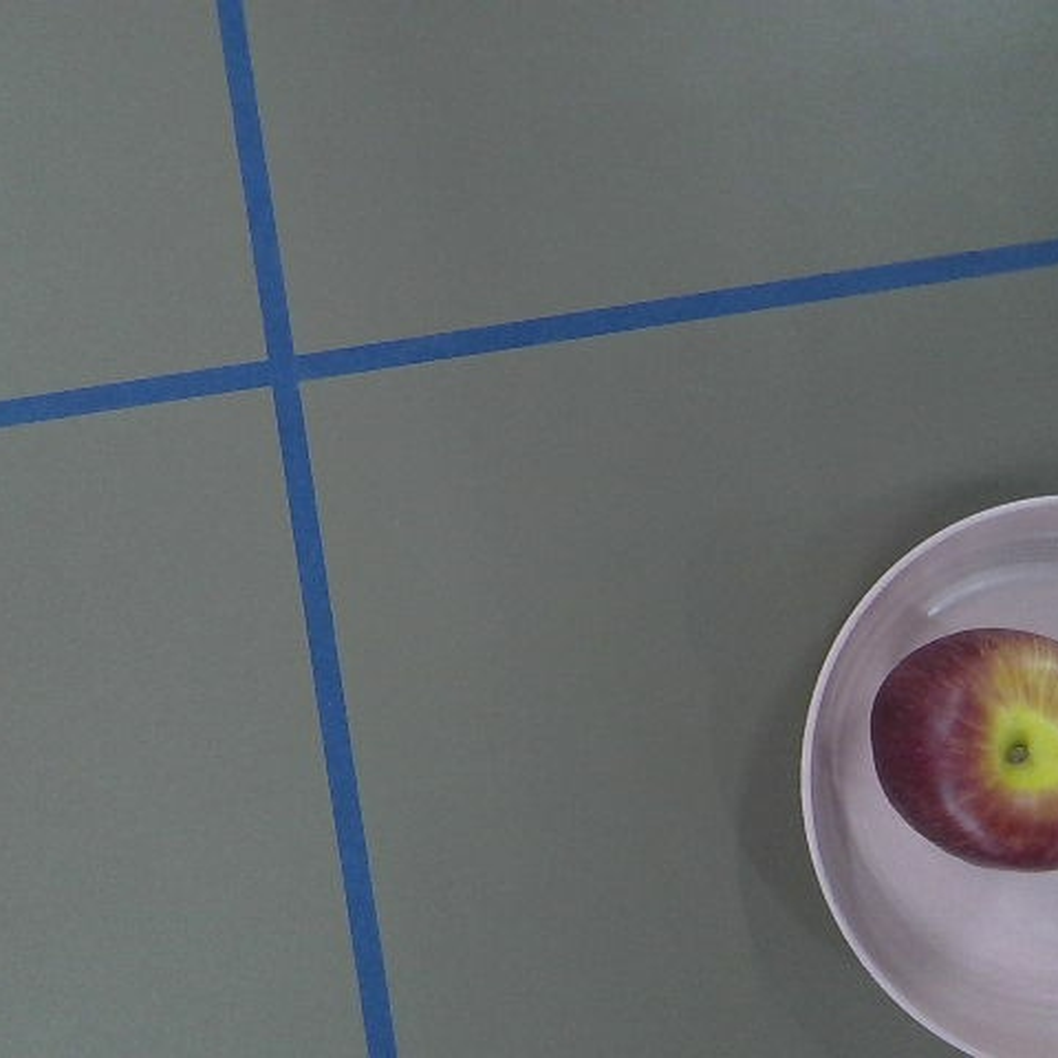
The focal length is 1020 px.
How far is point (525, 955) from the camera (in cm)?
37.1
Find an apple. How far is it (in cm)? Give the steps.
Pixel: (1006, 739)
Edges: (1008, 629), (1008, 867)
Apparent size = 867 - 629 = 238 px
True size ≈ 7.2 cm
Distance = focal length · true size / apparent size = 1020 · 7.2 / 238 = 30.9 cm
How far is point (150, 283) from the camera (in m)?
0.39
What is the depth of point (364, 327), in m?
0.39
